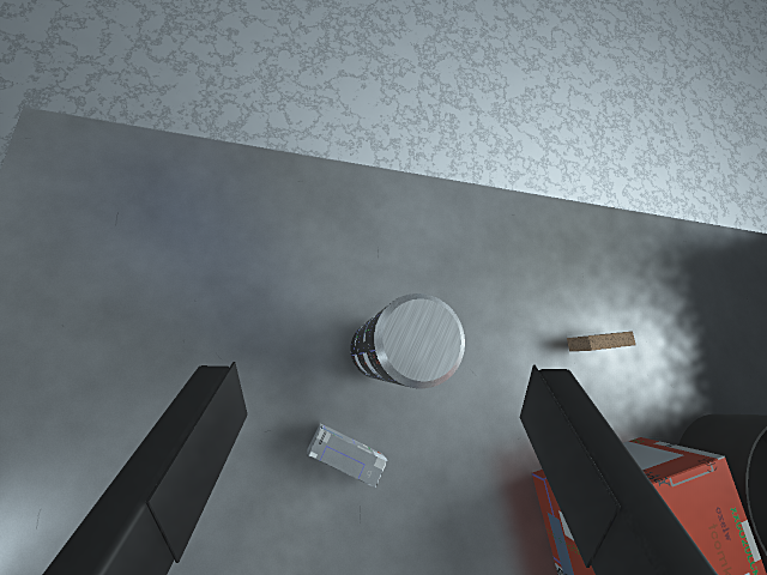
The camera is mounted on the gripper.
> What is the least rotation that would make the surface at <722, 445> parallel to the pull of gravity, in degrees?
about 5°
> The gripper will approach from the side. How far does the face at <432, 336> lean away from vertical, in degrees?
about 90°
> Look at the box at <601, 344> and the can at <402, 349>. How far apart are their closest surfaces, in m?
about 0.174 m
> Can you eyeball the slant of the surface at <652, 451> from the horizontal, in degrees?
about 90°
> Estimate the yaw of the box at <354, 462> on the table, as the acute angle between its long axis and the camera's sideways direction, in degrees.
about 26°
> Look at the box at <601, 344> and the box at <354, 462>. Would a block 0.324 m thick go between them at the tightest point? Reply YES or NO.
NO
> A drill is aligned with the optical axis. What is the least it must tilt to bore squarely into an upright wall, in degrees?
about 73°
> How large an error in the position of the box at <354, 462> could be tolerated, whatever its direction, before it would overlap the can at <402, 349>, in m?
about 0.052 m
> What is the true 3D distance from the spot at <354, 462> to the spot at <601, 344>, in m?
about 0.255 m
